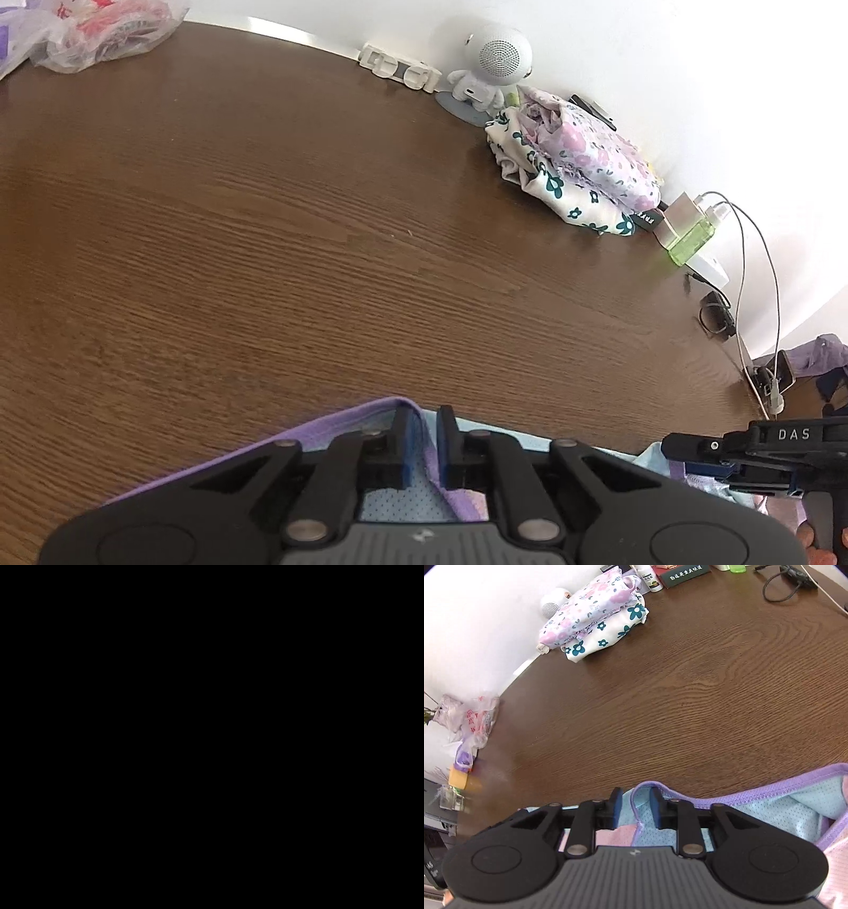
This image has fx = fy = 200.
What depth does the camera see the bottle at pixel [651, 578] at? A rough figure will do. -> Around 0.28 m
Measure the straight-line distance from the point at [635, 751] to the bottle at pixel [651, 578]. A rough figure will do. -> Around 0.33 m
How far does the camera sit from the point at [726, 814]? A rough figure will do. -> Around 0.08 m
Roughly how much farther back than the point at [674, 631] is the point at [657, 596]? A rough figure will do. -> Around 0.06 m
I'm trying to figure out if the point at [754, 797] or the point at [635, 751] is closer to the camera. Which? -> The point at [754, 797]
Now find how far the point at [726, 814] is from the point at [657, 596]. A rough figure will do. -> Around 0.38 m
whats closer to the camera the point at [660, 837] or the point at [582, 814] -> The point at [582, 814]
How far apart are the point at [754, 797] and the point at [582, 814] in real space, point to point? A rough figure will do. -> Around 0.12 m
